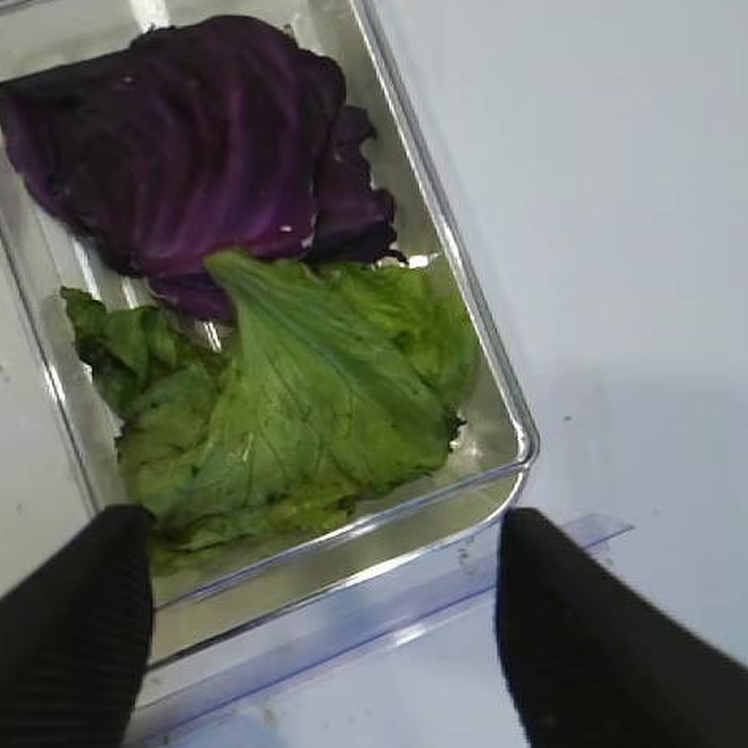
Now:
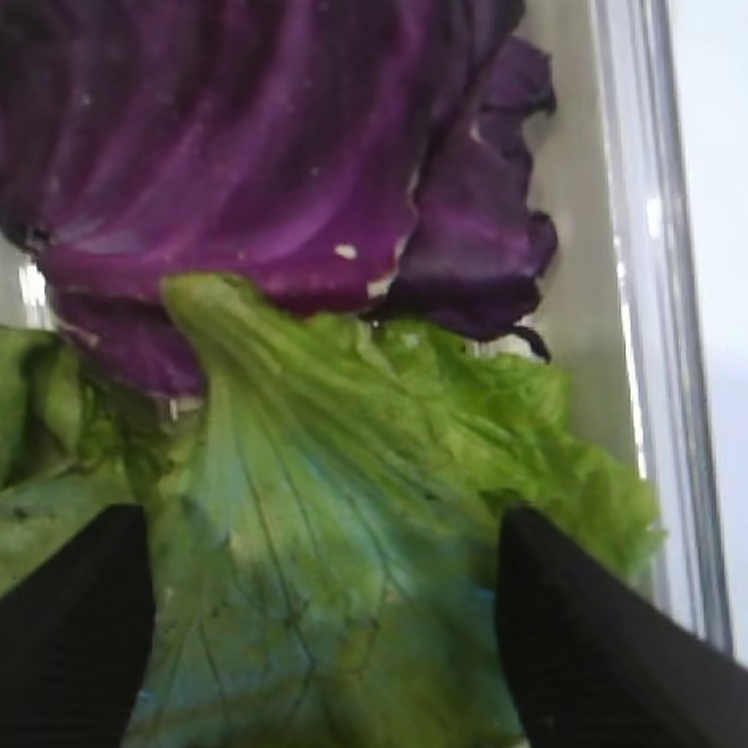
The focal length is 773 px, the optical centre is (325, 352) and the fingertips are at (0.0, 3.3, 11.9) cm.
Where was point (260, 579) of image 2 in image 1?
[284, 402]
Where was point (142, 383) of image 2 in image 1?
[202, 317]
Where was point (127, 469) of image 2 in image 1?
[205, 368]
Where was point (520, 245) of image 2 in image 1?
[371, 206]
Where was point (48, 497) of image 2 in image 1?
[167, 392]
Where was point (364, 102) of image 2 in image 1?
[276, 156]
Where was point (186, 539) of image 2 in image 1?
[242, 390]
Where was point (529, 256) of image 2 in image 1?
[378, 210]
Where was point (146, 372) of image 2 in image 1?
[203, 311]
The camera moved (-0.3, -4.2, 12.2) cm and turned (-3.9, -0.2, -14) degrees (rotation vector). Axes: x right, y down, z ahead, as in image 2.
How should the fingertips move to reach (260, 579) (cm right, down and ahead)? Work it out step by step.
Match in image 1: (284, 402)
Lens distortion: small
Corrected for the turn = (284, 402) rotated by (3.9, 0.2, 14) degrees = (282, 339)
Shift in y = 339 - 579 = -240 px
Pixels from centre = 339 - 352 = -13 px
Depth = (focal length * move down - pixels from centre * move ahead) / shift = (773 * (-4.2) - (-13) * 12.2) / (-240) = (-3246.6 - (-158.6)) / (-240) = -3088 / (-240) = 12.9 cm
Right of the camera = (x - centre x) * depth / focal length = (260 - 325) * 12.9 / 773 = -1.1 cm
Down from the camera = (y - centre y) * depth / focal length = (579 - 352) * 12.9 / 773 = 3.8 cm
From the fingertips = (right, down, depth) - fingertips = (-1.1, 3.8, 12.9) - (0.0, 3.3, 11.9) = (-1.1, 0.5, 1.0) cm
If I closed now, would that point be between the fingertips? maybe
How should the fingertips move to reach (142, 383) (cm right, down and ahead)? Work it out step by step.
Match in image 1: (202, 317)
Lens distortion: small
Corrected for the turn = (202, 317) rotated by (3.9, 0.2, 14) degrees = (223, 236)
Shift in y = 236 - 383 = -147 px
Pixels from centre = 236 - 352 = -116 px
Depth = (focal length * move down - pixels from centre * move ahead) / shift = (773 * (-4.2) - (-116) * 12.2) / (-147) = (-3246.6 - (-1415.2)) / (-147) = -1831.4 / (-147) = 12.5 cm
Right of the camera = (x - centre x) * depth / focal length = (142 - 325) * 12.5 / 773 = -3.0 cm
Down from the camera = (y - centre y) * depth / focal length = (383 - 352) * 12.5 / 773 = 0.5 cm
From the fingertips = (right, down, depth) - fingertips = (-3.0, 0.5, 12.5) - (0.0, 3.3, 11.9) = (-3.0, -2.8, 0.6) cm
If I closed now, would that point be between the fingertips? no
